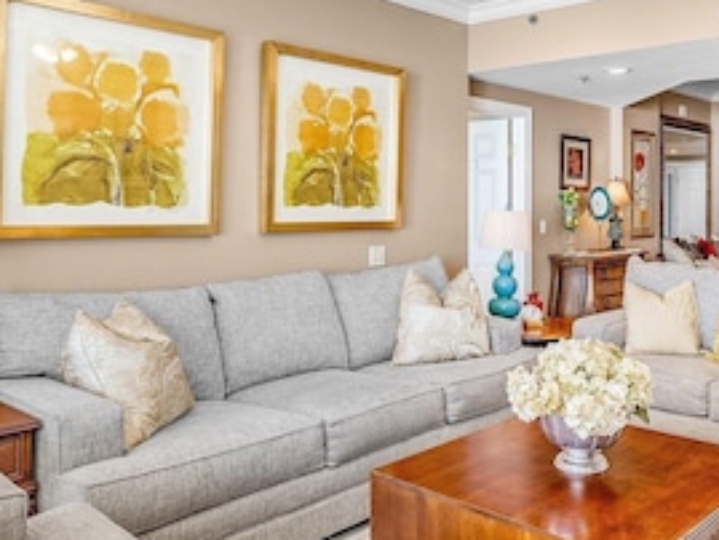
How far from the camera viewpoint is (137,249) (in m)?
3.73

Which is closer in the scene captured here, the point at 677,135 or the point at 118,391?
the point at 118,391

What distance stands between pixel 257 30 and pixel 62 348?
189 cm

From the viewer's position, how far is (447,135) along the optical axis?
5036mm

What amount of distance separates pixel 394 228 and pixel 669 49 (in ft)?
6.49

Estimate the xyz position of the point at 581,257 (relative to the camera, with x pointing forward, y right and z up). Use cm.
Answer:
(599, 181, 10)

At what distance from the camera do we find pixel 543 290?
20.1 ft

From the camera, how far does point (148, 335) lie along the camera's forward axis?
311 cm

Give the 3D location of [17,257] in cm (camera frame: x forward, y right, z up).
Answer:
(341, -137, 7)

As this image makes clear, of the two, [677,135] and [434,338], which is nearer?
[434,338]

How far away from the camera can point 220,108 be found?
153 inches

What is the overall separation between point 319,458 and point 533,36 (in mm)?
3075

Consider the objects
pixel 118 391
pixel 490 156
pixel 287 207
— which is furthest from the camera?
pixel 490 156

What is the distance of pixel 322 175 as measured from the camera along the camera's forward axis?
14.3 ft

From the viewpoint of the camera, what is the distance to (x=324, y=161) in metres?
4.36

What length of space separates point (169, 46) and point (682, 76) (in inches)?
139

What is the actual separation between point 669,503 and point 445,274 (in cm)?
259

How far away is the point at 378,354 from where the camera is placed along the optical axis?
402 cm

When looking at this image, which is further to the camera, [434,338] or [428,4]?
[428,4]

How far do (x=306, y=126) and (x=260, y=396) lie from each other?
1585 millimetres

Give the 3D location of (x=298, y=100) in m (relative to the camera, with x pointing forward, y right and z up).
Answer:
(4.22, -0.31, 0.94)

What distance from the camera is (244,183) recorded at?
161 inches

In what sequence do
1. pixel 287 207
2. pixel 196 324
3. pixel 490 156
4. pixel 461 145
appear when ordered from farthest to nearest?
pixel 490 156
pixel 461 145
pixel 287 207
pixel 196 324
